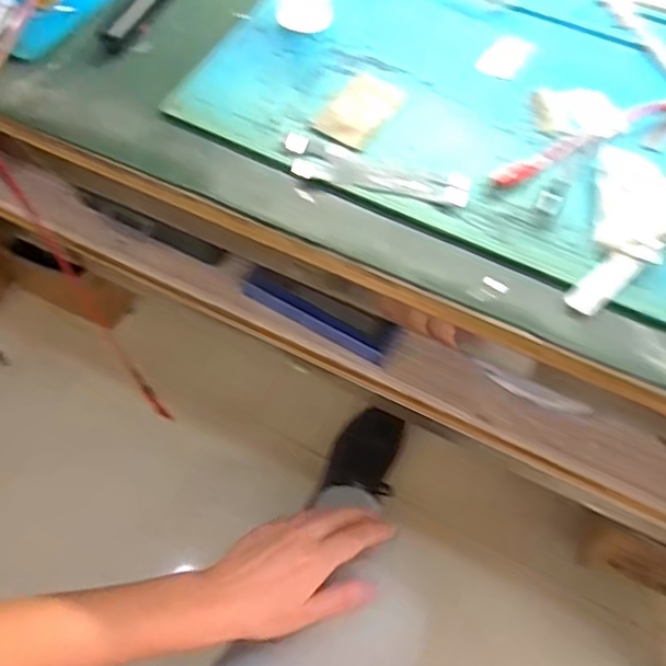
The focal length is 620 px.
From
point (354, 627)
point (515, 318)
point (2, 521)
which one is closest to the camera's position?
point (515, 318)

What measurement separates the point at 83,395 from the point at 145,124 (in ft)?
2.911

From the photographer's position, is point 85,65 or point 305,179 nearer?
point 305,179

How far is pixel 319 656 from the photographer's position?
1.501 feet

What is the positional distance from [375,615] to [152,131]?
0.380 m

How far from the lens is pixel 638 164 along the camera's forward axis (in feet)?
1.168

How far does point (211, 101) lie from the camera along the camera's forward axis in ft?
1.287

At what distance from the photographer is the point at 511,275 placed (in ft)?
1.126

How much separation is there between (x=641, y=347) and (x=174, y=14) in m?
0.384

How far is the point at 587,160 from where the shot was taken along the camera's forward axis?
1.202ft

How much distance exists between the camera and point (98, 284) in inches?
44.99

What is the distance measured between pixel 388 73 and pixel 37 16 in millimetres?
245

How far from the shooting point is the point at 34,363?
1154mm

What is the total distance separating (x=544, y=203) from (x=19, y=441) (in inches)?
42.76

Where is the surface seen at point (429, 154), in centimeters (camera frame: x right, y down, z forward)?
(5.9, -10.8, 37.3)

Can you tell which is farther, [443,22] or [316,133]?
[443,22]

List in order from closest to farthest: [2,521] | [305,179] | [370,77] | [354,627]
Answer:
[305,179], [370,77], [354,627], [2,521]

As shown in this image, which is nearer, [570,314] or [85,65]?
[570,314]

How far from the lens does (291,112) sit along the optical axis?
0.395 m

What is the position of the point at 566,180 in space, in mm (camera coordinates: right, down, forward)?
(137, -90, 361)

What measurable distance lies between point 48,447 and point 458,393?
0.926 metres

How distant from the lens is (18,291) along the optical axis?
1.155 m

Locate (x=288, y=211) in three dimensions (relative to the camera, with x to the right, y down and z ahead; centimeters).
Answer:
(-2.6, -7.1, 36.2)
